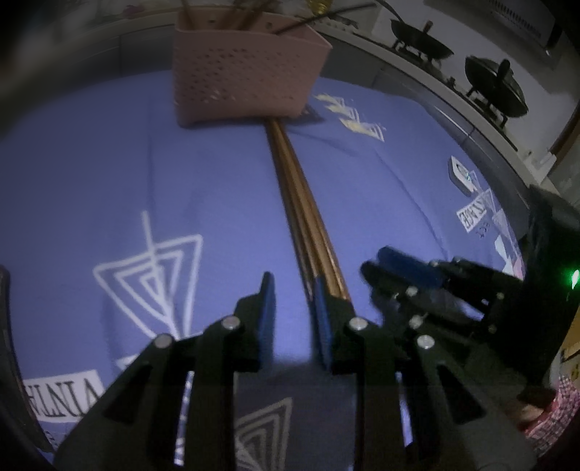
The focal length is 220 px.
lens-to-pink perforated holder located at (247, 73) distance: 171 mm
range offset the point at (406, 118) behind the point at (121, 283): 300 mm
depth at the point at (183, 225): 141 mm
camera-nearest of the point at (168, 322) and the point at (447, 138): The point at (168, 322)
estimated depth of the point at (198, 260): 133 mm
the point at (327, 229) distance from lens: 177 mm
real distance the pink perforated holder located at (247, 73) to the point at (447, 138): 531 mm
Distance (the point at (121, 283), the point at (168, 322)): 41 mm
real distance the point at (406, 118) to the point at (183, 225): 485 mm
